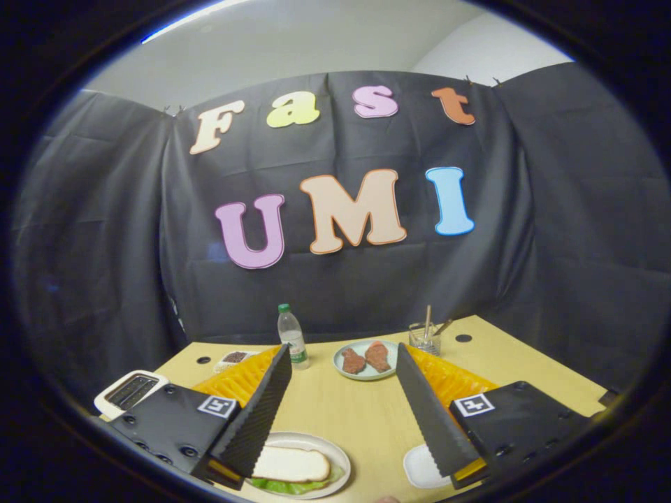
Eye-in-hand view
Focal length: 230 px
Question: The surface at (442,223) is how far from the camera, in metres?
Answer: 0.843

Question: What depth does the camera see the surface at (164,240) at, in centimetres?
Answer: 85.4

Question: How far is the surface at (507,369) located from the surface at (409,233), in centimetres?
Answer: 65.4

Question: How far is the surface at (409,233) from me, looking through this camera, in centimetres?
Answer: 85.6

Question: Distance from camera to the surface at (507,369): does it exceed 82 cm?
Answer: no

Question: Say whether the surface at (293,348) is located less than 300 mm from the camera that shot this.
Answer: no

